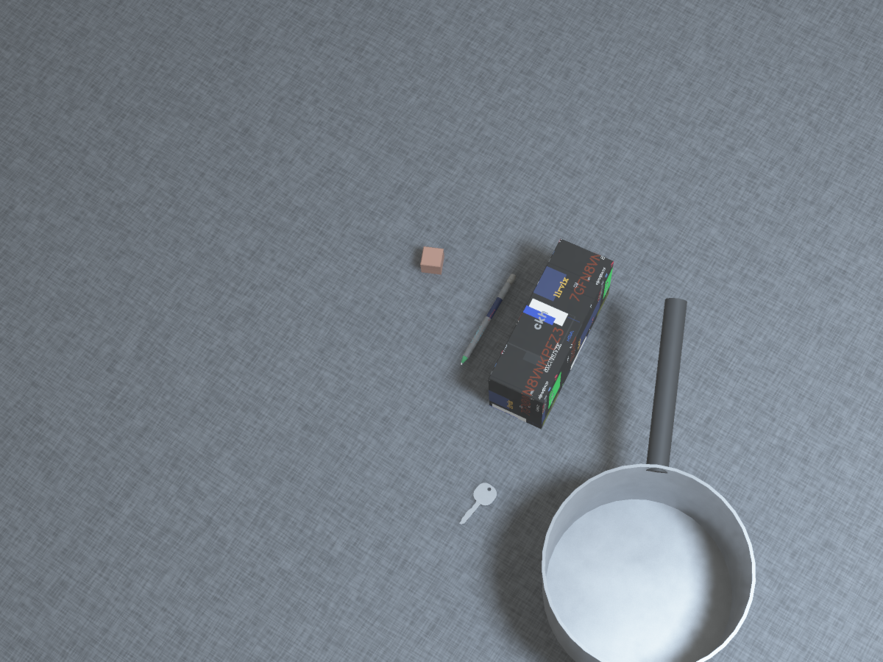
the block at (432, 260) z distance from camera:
5.1 feet
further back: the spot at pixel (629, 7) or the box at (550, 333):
the spot at pixel (629, 7)
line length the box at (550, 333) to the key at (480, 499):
0.6 feet
